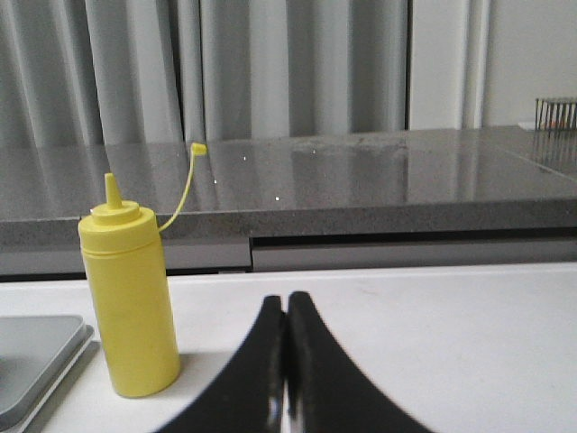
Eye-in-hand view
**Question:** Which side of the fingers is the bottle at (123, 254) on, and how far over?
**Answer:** Left by 13.4 centimetres

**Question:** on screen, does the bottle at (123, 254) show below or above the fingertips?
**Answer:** Above

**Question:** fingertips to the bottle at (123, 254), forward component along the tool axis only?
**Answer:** 21.9 centimetres

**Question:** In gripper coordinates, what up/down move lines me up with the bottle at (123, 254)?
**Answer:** Down by 8.9 centimetres

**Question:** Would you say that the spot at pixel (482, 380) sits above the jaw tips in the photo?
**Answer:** No

